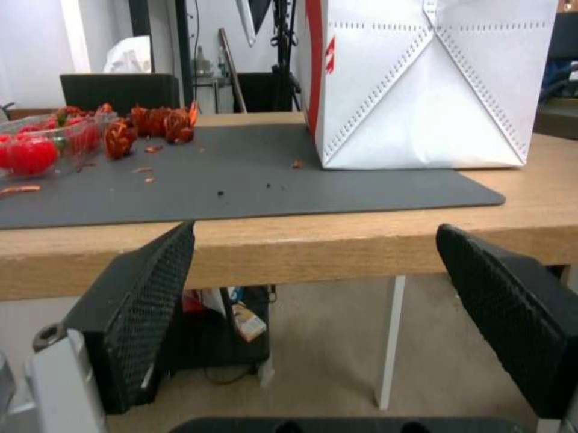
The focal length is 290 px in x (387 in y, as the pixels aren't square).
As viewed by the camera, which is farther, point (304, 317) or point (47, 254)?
point (304, 317)

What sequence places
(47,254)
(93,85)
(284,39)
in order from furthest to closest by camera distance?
(284,39) → (93,85) → (47,254)

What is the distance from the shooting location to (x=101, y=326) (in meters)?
0.07

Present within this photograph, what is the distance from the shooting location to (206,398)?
1033mm

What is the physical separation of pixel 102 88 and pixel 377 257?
2.327 feet

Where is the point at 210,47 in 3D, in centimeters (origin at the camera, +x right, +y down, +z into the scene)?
(-70.4, -112.0, 257.6)

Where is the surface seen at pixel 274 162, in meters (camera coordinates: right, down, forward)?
(-0.016, -0.041, 0.306)

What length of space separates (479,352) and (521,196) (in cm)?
126.1

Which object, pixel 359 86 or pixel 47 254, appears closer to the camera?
pixel 47 254

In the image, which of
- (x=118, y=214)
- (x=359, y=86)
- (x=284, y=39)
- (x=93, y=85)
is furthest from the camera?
(x=284, y=39)

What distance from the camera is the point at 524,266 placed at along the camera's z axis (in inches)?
3.32

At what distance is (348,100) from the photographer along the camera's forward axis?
26.3cm

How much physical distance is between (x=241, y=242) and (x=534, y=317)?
0.13 m

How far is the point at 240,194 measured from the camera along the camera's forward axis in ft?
0.74

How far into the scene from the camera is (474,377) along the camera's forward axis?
110.3 centimetres

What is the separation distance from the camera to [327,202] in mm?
207

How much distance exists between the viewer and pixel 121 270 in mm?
85

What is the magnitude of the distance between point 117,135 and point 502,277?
37.9 cm

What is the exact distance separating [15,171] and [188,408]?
3.002ft

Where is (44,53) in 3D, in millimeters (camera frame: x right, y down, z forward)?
(-579, -287, 679)

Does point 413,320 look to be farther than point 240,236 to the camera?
Yes

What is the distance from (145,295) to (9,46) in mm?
905

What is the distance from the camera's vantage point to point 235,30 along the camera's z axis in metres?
2.59
